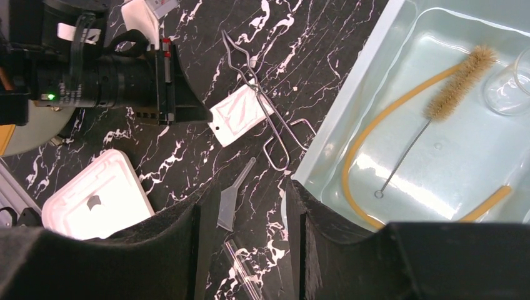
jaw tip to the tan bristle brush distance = 0.310 m.
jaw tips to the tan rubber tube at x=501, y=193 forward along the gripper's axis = 0.067 m.
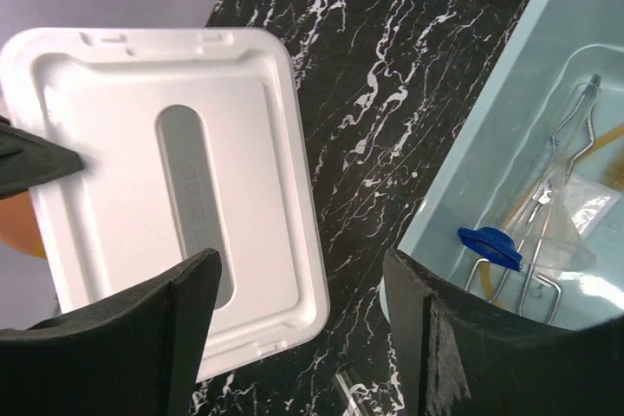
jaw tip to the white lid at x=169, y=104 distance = 0.206 m.
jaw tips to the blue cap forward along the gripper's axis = 0.085 m.
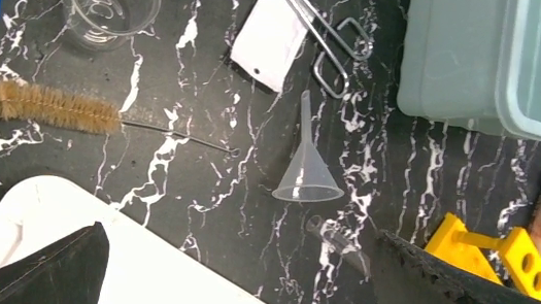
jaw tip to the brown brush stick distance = 0.231 m.
